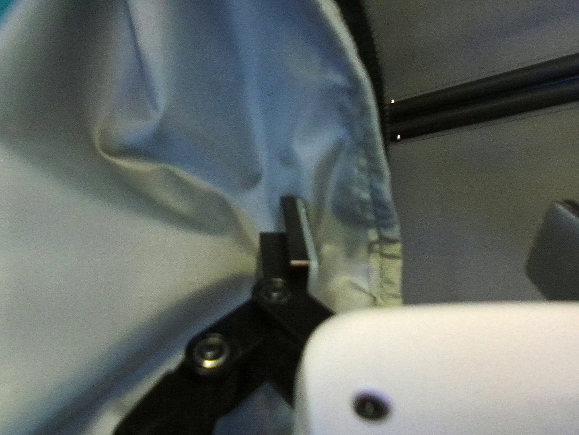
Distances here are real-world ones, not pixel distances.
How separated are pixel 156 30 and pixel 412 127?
45.2 cm

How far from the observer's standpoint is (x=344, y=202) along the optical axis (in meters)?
0.160

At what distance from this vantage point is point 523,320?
0.267 ft

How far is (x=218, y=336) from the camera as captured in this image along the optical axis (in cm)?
9.7

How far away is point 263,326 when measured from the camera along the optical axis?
0.101 m

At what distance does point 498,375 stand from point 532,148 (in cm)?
48.8

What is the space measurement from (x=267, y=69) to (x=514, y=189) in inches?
16.81

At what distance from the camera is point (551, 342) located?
0.077 meters

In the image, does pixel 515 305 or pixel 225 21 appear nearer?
pixel 515 305

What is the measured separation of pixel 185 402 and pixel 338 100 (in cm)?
10.8

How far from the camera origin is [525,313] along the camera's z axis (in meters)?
0.083

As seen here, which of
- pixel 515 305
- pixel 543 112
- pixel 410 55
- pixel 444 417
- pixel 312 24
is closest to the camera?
pixel 444 417

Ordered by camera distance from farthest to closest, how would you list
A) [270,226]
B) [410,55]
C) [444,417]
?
[410,55]
[270,226]
[444,417]

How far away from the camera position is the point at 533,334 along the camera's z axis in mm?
78

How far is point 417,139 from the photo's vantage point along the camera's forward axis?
1.823 feet

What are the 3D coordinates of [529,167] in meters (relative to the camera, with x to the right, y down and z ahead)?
(0.261, -0.055, 0.488)

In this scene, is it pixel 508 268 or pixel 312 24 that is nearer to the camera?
pixel 312 24

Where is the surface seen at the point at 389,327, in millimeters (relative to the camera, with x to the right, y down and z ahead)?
(18, 20, 78)

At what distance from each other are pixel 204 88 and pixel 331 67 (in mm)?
47

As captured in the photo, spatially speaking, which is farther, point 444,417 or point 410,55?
point 410,55

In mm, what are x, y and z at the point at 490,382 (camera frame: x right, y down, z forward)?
(31, 26, 69)

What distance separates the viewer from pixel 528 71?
47.6 cm
